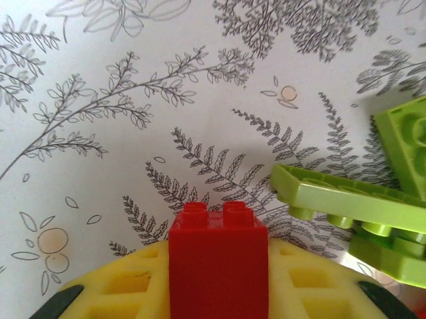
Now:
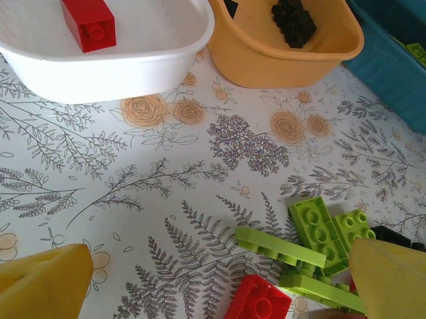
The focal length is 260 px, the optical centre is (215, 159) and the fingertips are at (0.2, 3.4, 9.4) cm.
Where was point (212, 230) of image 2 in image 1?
[230, 173]
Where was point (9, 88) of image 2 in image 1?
out of view
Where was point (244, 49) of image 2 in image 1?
out of view
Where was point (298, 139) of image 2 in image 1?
out of view
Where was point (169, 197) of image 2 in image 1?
[148, 124]
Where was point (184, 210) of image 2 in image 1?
[177, 145]
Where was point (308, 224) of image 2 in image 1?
[412, 146]
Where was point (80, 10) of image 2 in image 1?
out of view
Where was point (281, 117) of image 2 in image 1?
out of view
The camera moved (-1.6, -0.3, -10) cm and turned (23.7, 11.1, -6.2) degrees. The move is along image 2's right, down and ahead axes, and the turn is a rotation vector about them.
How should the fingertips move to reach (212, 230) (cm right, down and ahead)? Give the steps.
Match in image 1: (230, 173)
Lens distortion: small
Without the rotation = (230, 173) rotated by (-23.7, -11.1, 6.2) degrees = (169, 290)
Disparity in y = 290 - 230 = 60 px
Pixels from centre = 290 - 159 = 131 px
Depth = (focal length * move down - pixels from centre * move ahead) / disparity = (260 * (-0.3) - 131 * (-10)) / 60 = (-78 - (-1310)) / 60 = 1232 / 60 = 20.5 cm
Right of the camera = (x - centre x) * depth / focal length = (212 - 215) * 20.5 / 260 = -0.2 cm
Down from the camera = (y - centre y) * depth / focal length = (230 - 159) * 20.5 / 260 = 5.6 cm
Offset = (right, down, depth) - fingertips = (-0.2, 5.6, 20.5) - (0.2, 3.4, 9.4) = (-0.4, 2.2, 11.1) cm
Between the fingers? no
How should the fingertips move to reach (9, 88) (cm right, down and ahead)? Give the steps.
Match in image 1: out of view, so can't triangulate
Estimated depth ≈ 20.4 cm
Right of the camera ≈ -16.4 cm
Down from the camera ≈ -5.7 cm
Offset = (right, down, depth) - fingertips = (-16.4, -5.7, 20.4) - (0.2, 3.4, 9.4) = (-16.6, -9.1, 11.0) cm
Between the fingers? no
